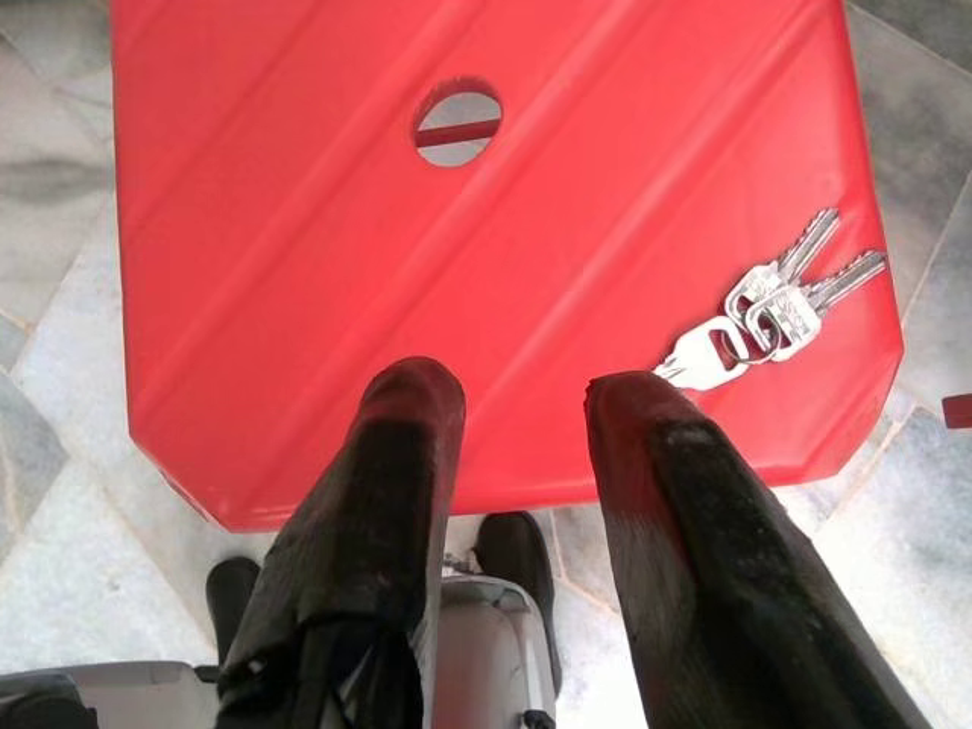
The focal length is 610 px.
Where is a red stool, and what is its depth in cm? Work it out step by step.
Location: (304, 275)
Opposite edges: (120, 267), (884, 242)
Size in the image = sqrt((884 - 120)**2 + (267 - 242)**2) = 764 px
True size ~ 25.7 cm
Depth = focal length * true size / size in the image = 610 * 25.7 / 764 = 20.5 cm
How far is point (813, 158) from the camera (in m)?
0.188
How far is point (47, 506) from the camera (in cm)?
70.0
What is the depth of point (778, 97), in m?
0.192
